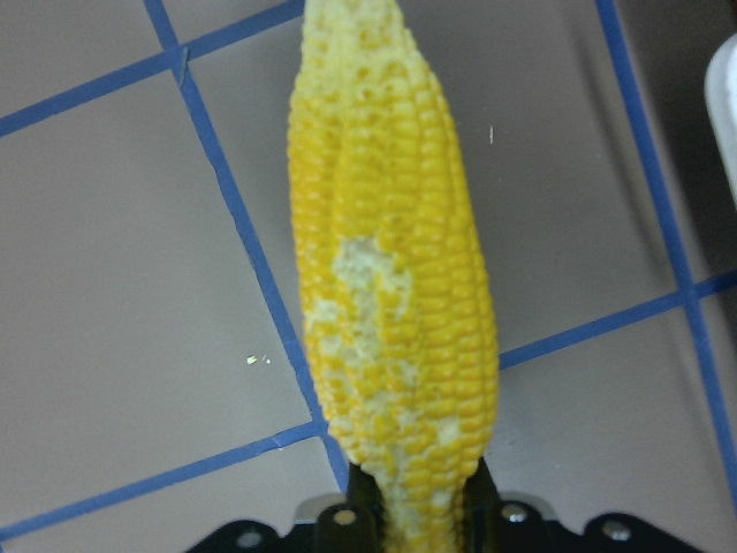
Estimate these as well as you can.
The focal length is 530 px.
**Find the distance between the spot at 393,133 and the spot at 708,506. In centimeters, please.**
37.4 cm

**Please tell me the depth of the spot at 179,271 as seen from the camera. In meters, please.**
0.328 m

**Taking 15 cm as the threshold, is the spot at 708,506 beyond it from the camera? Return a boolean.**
true

